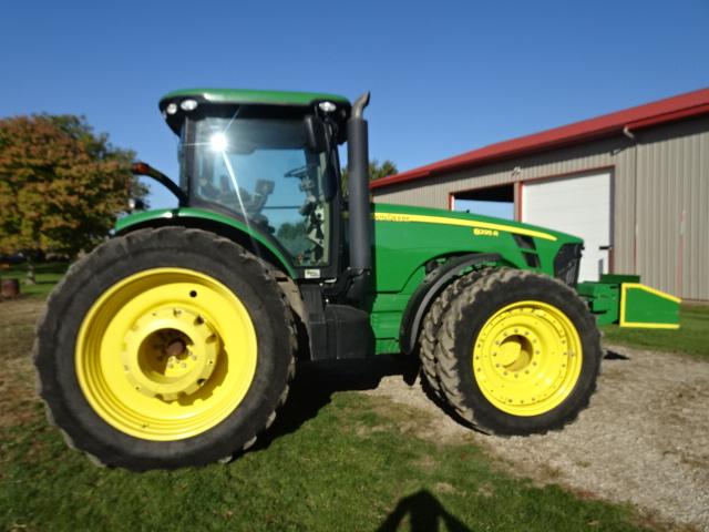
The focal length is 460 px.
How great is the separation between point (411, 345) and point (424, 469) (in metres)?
0.93

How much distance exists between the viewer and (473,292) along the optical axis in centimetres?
311

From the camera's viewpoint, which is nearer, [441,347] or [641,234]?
[441,347]

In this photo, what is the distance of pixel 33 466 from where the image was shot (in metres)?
2.61

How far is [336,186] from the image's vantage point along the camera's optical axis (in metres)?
3.29

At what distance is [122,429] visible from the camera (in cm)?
254

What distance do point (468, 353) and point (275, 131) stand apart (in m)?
2.00

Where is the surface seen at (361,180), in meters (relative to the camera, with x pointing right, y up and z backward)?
(0.05, 0.58, -3.10)

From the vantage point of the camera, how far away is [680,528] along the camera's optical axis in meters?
2.09

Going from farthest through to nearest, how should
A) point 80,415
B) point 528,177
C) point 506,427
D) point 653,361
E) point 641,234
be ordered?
point 528,177, point 641,234, point 653,361, point 506,427, point 80,415

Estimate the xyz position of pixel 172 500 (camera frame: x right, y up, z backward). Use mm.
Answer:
(-890, -1145, -2256)

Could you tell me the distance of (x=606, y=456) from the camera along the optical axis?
2.79m

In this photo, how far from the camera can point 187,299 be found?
2.78m

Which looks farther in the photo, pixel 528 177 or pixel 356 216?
pixel 528 177

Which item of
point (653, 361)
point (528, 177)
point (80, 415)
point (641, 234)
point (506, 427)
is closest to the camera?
point (80, 415)

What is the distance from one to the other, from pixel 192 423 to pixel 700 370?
197 inches

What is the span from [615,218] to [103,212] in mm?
20584

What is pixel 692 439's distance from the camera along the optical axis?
3.06 meters

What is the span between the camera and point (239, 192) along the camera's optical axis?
125 inches

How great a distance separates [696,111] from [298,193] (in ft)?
34.0

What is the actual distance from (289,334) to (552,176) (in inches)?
472

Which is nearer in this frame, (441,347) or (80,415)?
(80,415)

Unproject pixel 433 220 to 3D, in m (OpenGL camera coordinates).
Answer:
(0.64, 0.37, -3.70)
